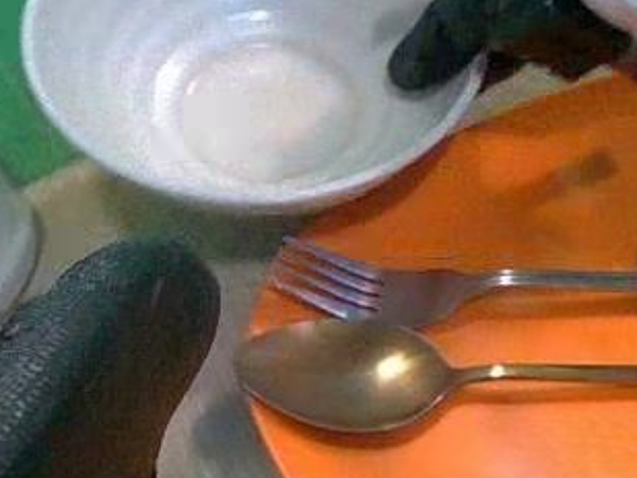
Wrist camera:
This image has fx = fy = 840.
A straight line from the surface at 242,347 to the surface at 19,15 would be 7.6 inches long.
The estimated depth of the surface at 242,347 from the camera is 10.2 inches.
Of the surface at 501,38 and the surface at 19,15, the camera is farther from the surface at 19,15.
